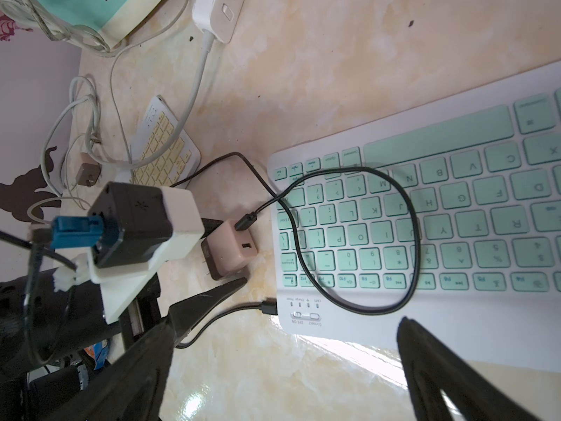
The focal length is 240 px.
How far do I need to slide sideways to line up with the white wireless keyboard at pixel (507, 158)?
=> Just about 13.3 centimetres right.
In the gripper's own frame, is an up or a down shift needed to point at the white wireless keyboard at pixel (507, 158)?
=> Shift up.
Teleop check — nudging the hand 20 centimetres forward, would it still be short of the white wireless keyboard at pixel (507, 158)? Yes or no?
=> no
